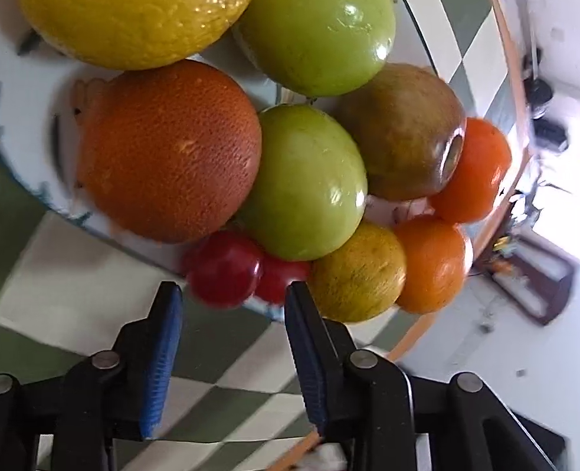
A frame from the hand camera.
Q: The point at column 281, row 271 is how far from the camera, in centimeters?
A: The point at column 281, row 271 sits about 16.2 cm away.
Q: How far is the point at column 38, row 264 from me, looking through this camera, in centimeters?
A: Looks like 12.2 cm.
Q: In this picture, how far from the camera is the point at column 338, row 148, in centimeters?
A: Maybe 12.9 cm.
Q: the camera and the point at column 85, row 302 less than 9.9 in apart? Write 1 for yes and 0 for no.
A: 1
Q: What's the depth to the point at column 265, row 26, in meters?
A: I'd estimate 0.095 m.
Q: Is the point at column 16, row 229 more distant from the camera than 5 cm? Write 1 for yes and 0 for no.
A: 1
